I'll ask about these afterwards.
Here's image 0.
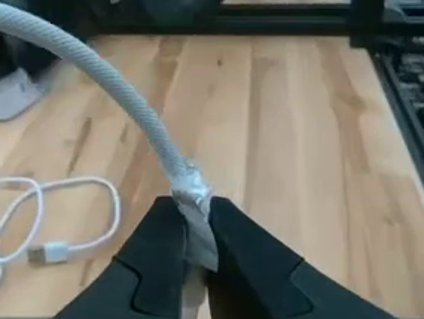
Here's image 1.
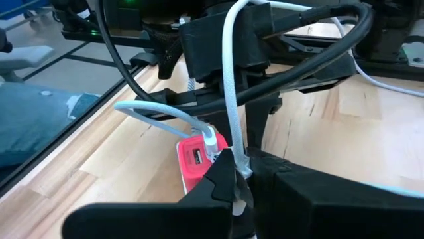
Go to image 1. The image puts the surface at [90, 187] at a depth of 19.8 cm.
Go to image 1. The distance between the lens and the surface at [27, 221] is 17.9 cm.
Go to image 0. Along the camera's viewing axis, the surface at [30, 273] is 33.7 cm out.
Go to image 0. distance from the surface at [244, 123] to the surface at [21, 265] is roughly 25.6 cm
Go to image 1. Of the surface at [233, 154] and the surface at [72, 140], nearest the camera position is the surface at [233, 154].
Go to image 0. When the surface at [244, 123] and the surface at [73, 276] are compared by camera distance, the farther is the surface at [244, 123].
